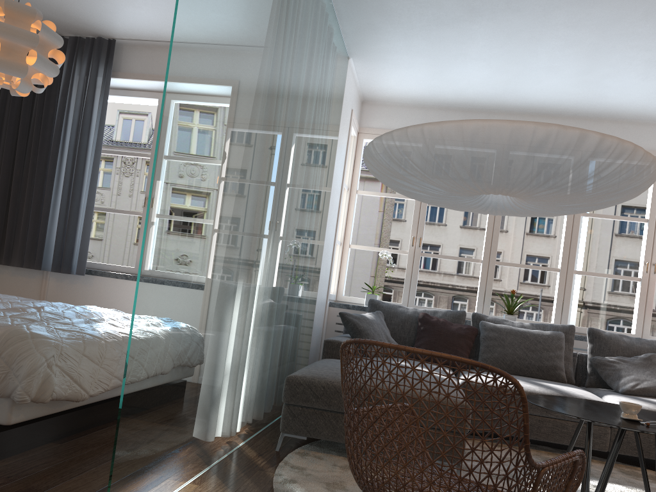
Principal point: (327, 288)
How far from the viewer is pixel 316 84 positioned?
3.63m

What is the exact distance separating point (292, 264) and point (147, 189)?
2.16 m

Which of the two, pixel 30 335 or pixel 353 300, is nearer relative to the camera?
pixel 30 335

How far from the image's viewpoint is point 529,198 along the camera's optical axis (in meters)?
2.79

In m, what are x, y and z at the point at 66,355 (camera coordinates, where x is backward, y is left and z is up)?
(-2.42, 1.12, -0.29)

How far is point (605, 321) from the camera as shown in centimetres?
5001

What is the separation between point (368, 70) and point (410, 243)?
1602 millimetres

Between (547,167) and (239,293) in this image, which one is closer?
(547,167)

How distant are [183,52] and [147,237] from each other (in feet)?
2.01

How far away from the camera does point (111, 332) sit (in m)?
2.83

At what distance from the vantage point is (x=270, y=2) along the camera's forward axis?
2562mm

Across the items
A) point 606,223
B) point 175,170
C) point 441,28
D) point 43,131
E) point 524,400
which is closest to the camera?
point 524,400

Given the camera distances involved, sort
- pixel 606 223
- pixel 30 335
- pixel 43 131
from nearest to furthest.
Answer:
pixel 30 335 < pixel 43 131 < pixel 606 223

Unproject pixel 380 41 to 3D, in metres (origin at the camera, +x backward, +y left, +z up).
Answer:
(-4.23, -0.39, 1.85)

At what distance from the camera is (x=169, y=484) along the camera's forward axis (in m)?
2.14

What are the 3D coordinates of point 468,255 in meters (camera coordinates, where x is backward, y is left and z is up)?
(-59.17, -14.69, 3.41)

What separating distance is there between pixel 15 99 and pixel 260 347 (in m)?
3.55

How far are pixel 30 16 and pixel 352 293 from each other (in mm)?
60129

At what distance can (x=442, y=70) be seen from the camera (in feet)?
15.1

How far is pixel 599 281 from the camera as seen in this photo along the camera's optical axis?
50651mm

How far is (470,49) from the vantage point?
4.16 metres

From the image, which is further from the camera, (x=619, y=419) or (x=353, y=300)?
(x=353, y=300)

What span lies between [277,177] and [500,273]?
188ft
